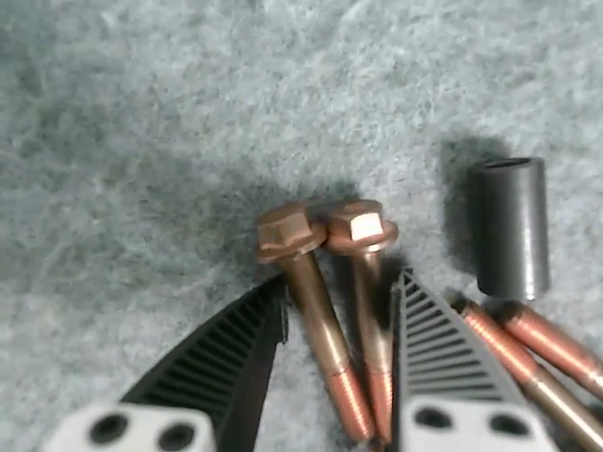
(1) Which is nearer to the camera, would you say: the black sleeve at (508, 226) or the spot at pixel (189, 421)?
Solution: The spot at pixel (189, 421)
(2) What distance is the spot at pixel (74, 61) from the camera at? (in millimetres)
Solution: ~109 mm
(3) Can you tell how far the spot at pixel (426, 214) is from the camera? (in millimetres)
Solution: ~115 mm
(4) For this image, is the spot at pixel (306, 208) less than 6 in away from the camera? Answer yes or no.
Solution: Yes
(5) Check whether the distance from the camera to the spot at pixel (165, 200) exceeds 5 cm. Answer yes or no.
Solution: Yes
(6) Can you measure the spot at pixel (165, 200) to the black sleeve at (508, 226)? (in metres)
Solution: ~0.088 m
